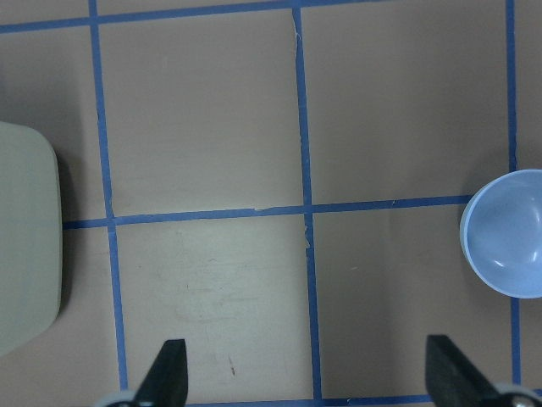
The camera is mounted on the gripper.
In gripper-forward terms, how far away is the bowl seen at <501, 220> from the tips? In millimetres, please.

Roughly 303mm ahead of the tips.

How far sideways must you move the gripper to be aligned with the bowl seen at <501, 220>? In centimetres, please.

Should be 25.2cm to the right.

